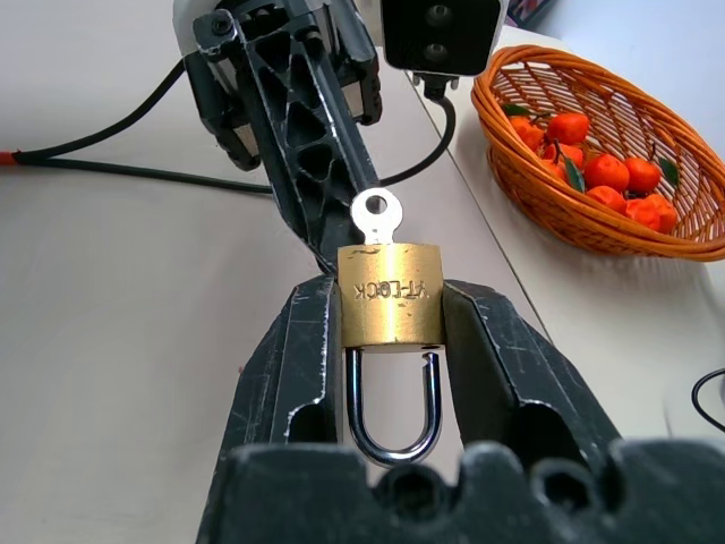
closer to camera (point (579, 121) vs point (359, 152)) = Point (359, 152).
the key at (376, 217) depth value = 105 millimeters.
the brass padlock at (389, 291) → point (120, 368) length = 173 millimeters.
